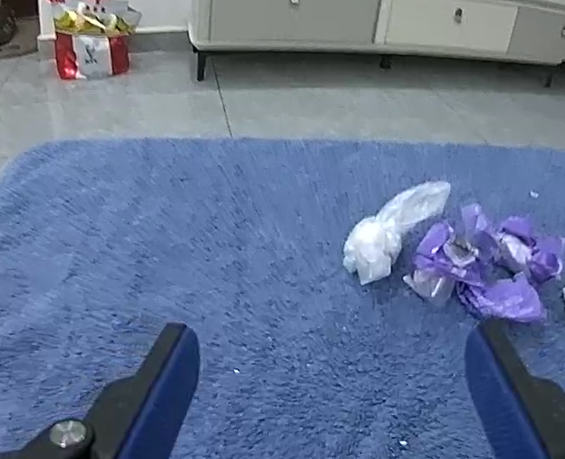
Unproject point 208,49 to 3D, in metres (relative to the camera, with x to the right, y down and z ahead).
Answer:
(-0.253, -0.590, 1.613)

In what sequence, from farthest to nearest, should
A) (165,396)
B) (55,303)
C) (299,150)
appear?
(299,150), (55,303), (165,396)

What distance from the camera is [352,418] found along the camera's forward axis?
0.254m

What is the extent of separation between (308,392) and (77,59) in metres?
1.665

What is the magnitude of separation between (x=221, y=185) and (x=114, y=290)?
5.17 inches

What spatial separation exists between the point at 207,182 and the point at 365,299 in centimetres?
16.1

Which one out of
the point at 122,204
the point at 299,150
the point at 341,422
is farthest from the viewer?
the point at 299,150

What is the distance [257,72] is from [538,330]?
63.50 inches

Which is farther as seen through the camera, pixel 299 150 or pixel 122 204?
pixel 299 150

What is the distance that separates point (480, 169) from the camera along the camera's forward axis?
44.8cm

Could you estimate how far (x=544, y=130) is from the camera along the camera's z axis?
5.352ft

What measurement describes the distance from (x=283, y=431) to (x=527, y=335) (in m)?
0.169

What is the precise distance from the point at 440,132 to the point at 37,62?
4.979 ft

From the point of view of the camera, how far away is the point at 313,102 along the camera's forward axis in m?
1.609

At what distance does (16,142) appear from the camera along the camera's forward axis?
131.0 cm

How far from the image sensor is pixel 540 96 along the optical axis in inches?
74.31

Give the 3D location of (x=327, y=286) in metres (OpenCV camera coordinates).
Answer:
(0.029, 0.037, 0.328)

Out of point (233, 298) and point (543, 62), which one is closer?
point (233, 298)

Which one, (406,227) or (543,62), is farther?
(543,62)

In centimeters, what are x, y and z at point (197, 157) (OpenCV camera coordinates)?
(-7.3, -6.0, 43.1)

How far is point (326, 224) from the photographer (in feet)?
1.231

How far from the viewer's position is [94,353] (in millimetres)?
273

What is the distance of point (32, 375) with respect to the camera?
0.255 metres
